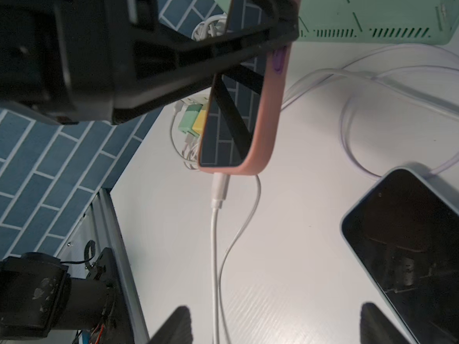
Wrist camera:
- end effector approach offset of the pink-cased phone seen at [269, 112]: 6 cm.
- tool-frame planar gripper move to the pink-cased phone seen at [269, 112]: Left: 0 cm, up: 5 cm.
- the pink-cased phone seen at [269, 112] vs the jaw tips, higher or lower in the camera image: Higher.
